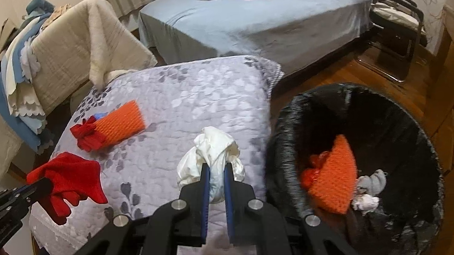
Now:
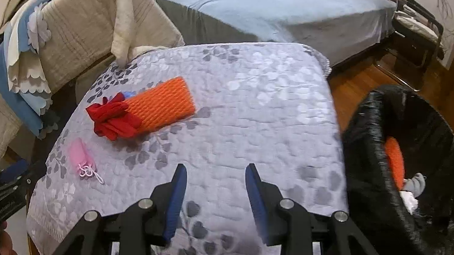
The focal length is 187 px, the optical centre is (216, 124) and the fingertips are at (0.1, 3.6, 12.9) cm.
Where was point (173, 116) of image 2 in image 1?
[128, 131]
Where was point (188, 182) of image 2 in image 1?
[135, 180]
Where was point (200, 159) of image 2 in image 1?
[144, 163]
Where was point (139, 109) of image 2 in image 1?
[104, 128]
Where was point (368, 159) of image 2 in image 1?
[276, 161]
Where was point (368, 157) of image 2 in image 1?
[275, 160]
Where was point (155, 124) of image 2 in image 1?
[116, 139]
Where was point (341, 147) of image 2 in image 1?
[261, 151]
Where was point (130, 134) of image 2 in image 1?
[97, 147]
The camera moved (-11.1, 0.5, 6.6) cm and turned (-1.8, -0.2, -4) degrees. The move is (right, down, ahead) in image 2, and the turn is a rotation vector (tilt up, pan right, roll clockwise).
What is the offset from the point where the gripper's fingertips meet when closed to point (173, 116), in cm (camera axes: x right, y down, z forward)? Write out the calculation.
Match in image 1: (128, 131)
Lens distortion: too large to triangulate
Depth: about 28.6 cm
Right of the camera = (x - centre x) * depth / focal length = (173 - 216) * 28.6 / 187 = -6.6 cm
Down from the camera = (y - centre y) * depth / focal length = (116 - 124) * 28.6 / 187 = -1.2 cm
Offset = (right, down, depth) - fingertips = (-6.6, -1.2, 28.6) - (0.1, 3.6, 12.9) = (-6.7, -4.8, 15.7) cm
Between the fingers? no
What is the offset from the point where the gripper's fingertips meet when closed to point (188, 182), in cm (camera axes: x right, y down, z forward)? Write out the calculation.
Match in image 1: (135, 180)
Lens distortion: too large to triangulate
Depth: about 22.9 cm
Right of the camera: about -3.5 cm
Down from the camera: about 7.4 cm
Offset = (right, down, depth) - fingertips = (-3.5, 7.4, 22.9) - (0.1, 3.6, 12.9) = (-3.6, 3.8, 10.0) cm
Between the fingers? no
